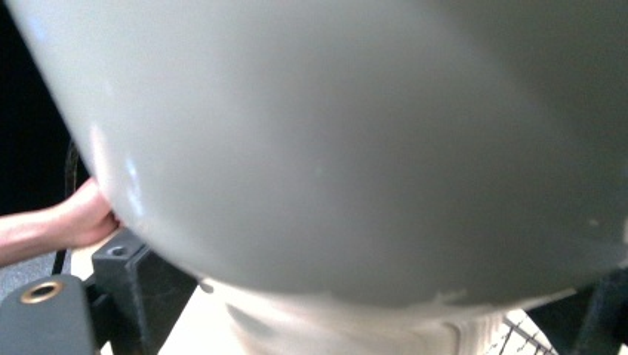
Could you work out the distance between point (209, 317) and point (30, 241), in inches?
8.7 inches
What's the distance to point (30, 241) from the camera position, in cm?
34.2 centimetres
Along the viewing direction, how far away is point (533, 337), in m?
0.265 metres
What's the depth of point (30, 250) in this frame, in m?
0.344 metres
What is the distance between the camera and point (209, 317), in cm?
29.3 centimetres
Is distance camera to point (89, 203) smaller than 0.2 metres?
No
